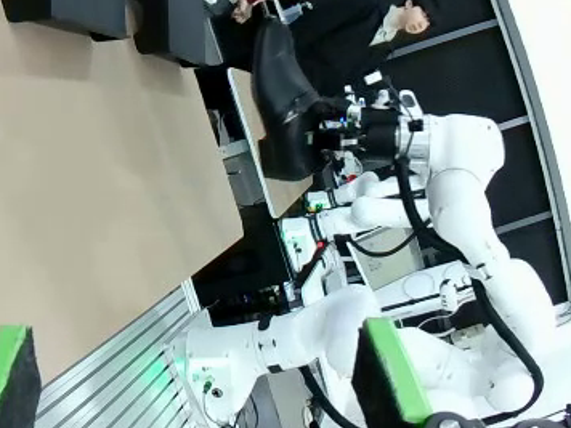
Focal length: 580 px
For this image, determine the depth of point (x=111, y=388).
89 cm
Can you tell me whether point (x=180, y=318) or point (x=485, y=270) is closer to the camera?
point (x=485, y=270)
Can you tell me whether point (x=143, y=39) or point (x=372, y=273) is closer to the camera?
point (x=143, y=39)
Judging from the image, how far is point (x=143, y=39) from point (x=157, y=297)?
47 cm
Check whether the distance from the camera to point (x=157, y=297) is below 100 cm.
yes
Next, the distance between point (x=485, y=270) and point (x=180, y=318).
61 cm
